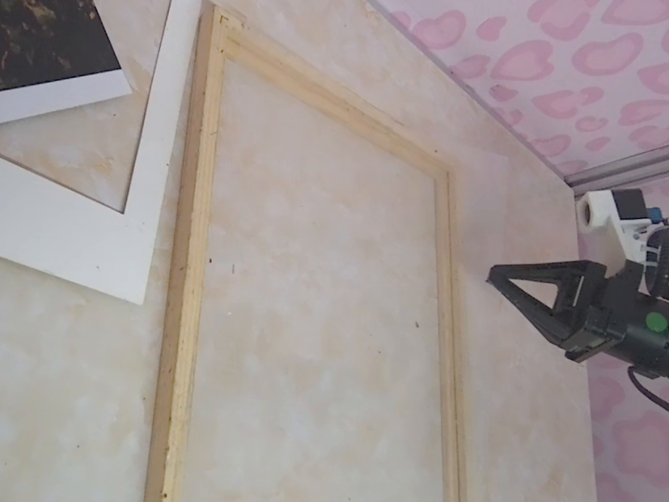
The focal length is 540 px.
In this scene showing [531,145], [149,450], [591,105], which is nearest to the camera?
[149,450]

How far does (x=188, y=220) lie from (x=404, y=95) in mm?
335

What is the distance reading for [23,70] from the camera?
0.296 metres

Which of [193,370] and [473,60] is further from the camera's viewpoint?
[473,60]

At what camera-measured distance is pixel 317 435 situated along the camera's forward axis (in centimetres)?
42.4

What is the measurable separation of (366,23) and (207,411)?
0.417 metres

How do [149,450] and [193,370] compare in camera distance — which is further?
[193,370]

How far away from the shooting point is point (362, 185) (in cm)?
52.8

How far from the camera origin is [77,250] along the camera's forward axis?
0.305 m

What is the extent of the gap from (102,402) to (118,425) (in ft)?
0.054

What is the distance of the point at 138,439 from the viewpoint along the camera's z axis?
314mm

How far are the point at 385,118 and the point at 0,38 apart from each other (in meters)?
0.352

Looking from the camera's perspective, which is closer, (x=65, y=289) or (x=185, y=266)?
(x=65, y=289)

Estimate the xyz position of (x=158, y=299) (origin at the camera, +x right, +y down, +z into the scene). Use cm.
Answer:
(-11.7, 3.0, 34.1)

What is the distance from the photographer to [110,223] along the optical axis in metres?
0.325

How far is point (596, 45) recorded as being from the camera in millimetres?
707

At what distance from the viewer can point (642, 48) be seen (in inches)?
27.99

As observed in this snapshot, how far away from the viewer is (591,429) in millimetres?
804

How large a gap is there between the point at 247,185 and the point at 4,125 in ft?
0.589

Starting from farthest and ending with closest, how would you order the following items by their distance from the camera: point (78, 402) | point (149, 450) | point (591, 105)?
point (591, 105), point (149, 450), point (78, 402)

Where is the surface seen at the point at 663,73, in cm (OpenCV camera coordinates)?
(39.4, -20.4, 74.7)

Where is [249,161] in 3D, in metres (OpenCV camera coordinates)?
(-0.071, -0.066, 0.425)

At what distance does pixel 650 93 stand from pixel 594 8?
18.3 centimetres
